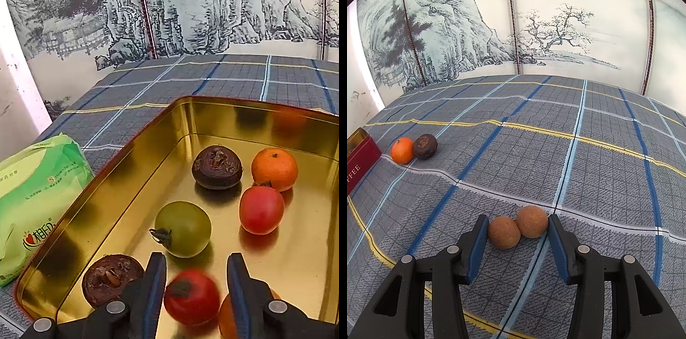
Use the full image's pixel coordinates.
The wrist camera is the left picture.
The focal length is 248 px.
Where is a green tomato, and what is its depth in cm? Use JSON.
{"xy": [184, 229], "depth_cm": 14.9}
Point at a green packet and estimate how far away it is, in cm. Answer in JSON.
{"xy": [25, 205], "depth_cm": 15.3}
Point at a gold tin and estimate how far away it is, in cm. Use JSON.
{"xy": [319, 246], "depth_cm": 16.1}
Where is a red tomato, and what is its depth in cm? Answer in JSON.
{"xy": [192, 302], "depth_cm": 11.5}
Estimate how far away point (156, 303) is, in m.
0.084
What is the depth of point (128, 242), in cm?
18.2
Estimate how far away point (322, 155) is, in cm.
22.3
